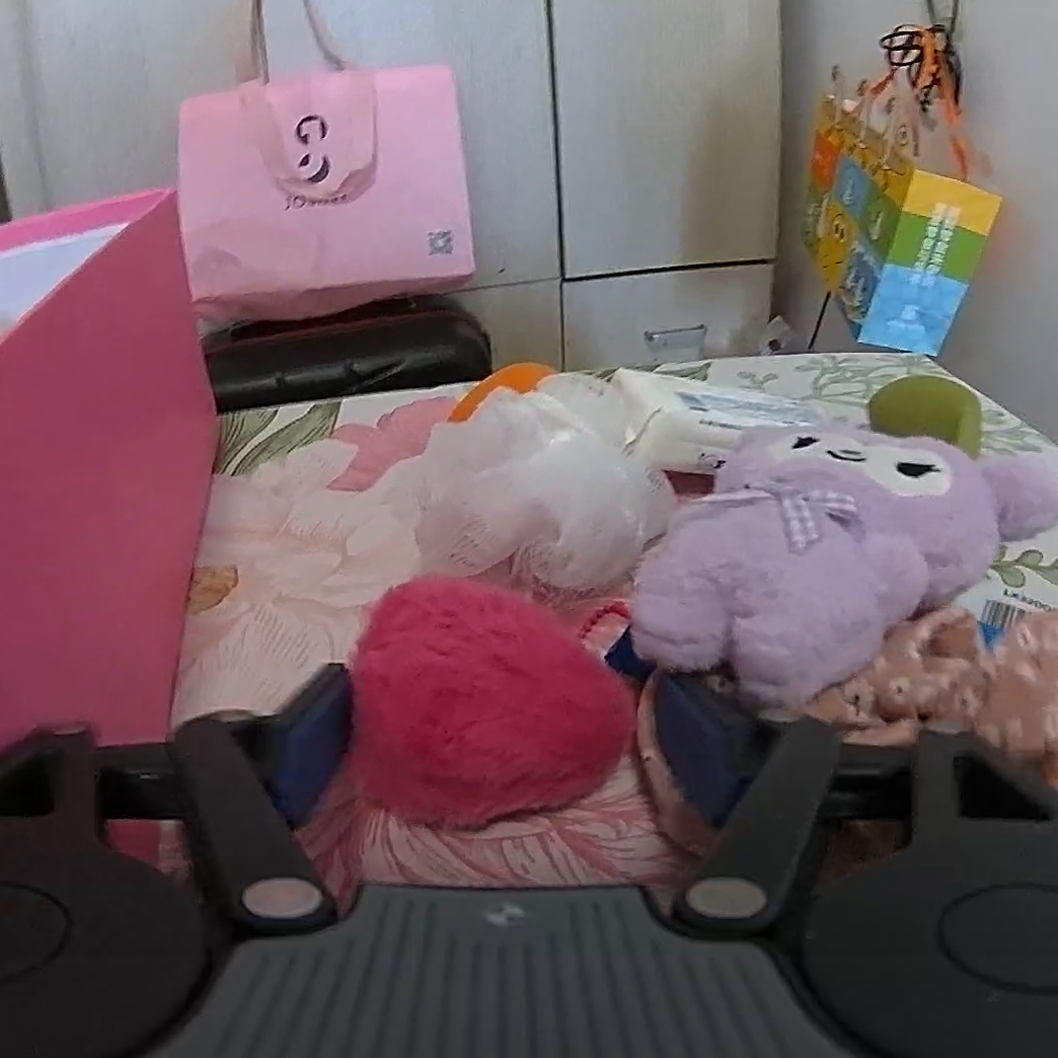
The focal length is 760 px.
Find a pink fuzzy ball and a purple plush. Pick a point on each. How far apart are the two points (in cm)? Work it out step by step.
Pink fuzzy ball: pixel (487, 716), depth ≈ 14.2 cm
Purple plush: pixel (825, 538), depth ≈ 13.2 cm
Offset in the image plane ≈ 7.2 cm
Depth offset = 14.2 − 13.2 = 1.0 cm
Distance = √(offset in the image plane² + depth offset²) = √(7.2² + 1.0²) = 7.3 cm
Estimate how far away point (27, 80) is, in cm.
67.1
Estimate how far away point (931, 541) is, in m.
0.14
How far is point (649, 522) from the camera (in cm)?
21.0
